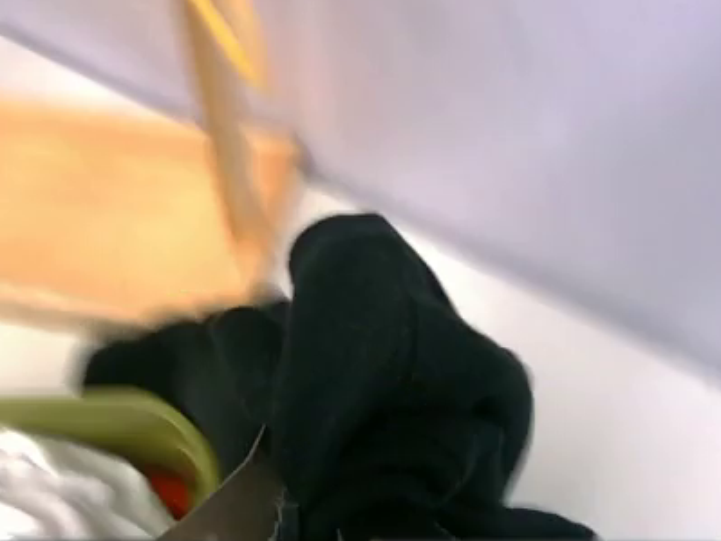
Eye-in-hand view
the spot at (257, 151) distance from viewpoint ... 0.750 meters
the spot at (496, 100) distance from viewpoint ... 0.566 meters
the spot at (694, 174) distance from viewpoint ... 0.515 meters
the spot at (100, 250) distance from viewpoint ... 0.733 meters
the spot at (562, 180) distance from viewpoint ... 0.586 meters
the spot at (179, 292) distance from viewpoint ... 0.706 meters
